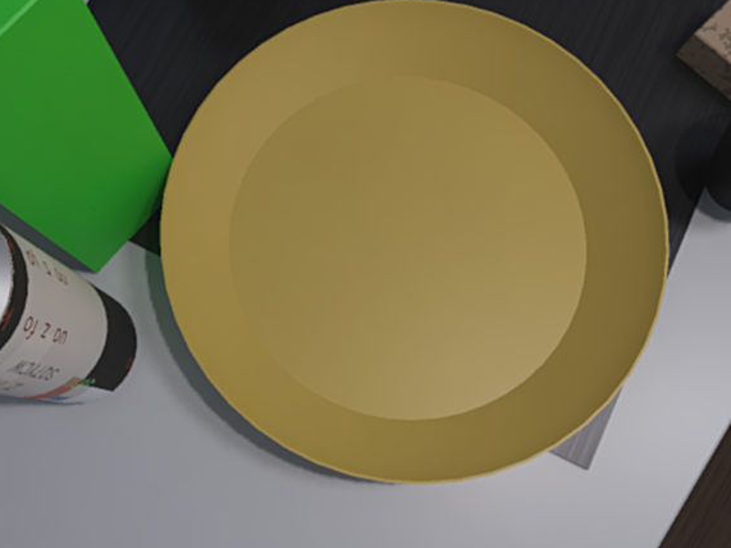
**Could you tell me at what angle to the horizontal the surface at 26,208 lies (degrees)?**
Roughly 90 deg.

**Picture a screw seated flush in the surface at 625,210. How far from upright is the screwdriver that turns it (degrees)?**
Roughly 43 deg.

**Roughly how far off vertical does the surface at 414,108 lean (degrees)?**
Roughly 90 deg.

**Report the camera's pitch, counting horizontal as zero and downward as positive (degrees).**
Roughly 76 deg.

